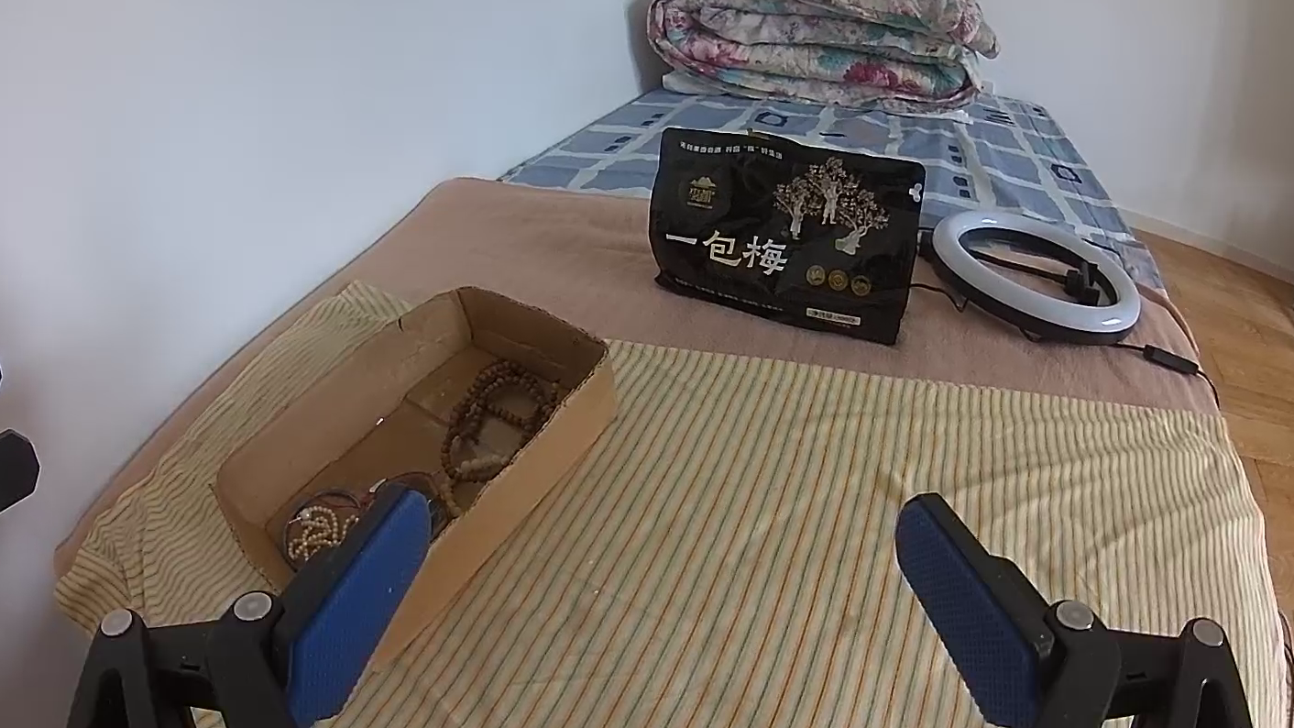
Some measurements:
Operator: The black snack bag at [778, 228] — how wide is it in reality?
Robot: Looks like 151 millimetres.
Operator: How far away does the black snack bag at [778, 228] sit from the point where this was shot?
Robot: About 462 millimetres.
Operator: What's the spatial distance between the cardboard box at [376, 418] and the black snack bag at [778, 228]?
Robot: I get 361 millimetres.
